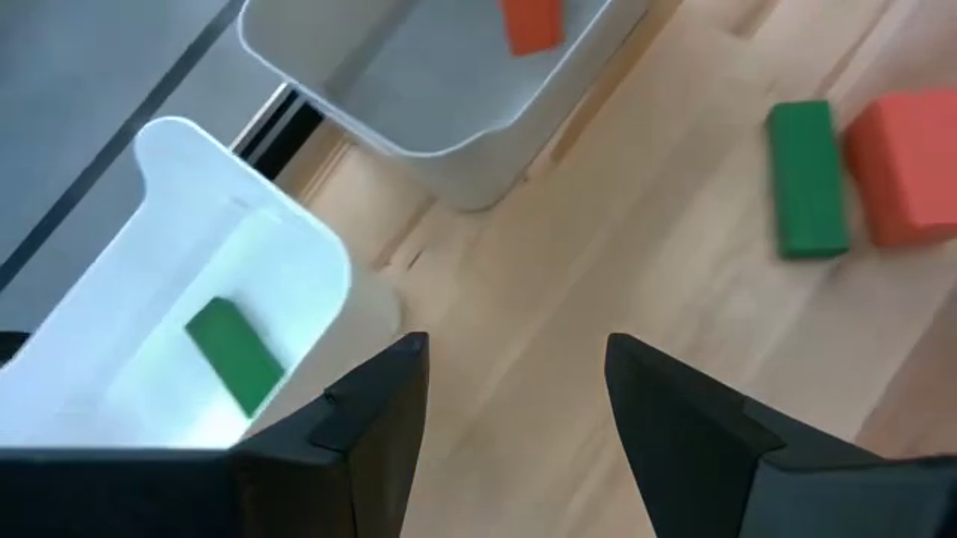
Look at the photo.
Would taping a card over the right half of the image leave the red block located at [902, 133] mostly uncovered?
no
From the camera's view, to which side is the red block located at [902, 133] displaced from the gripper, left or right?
right
